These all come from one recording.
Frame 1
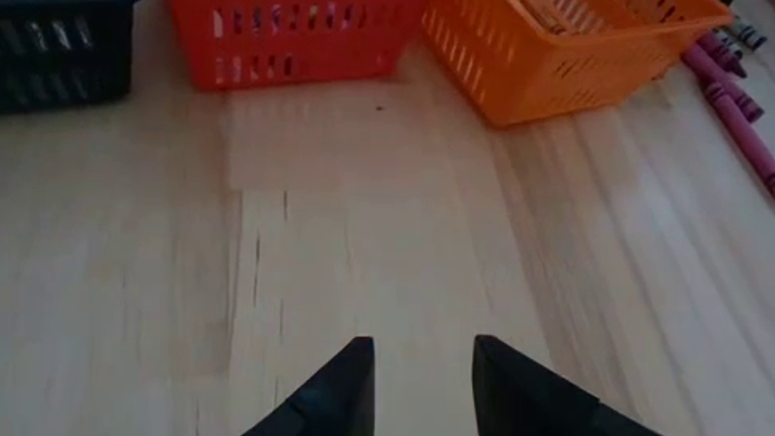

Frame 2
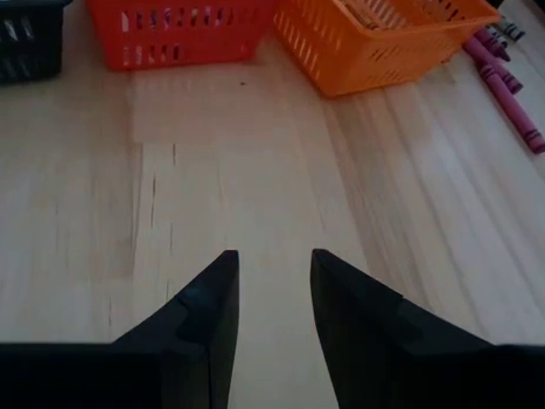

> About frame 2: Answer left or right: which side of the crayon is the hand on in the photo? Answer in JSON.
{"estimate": "left"}
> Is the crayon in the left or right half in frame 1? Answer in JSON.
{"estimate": "right"}
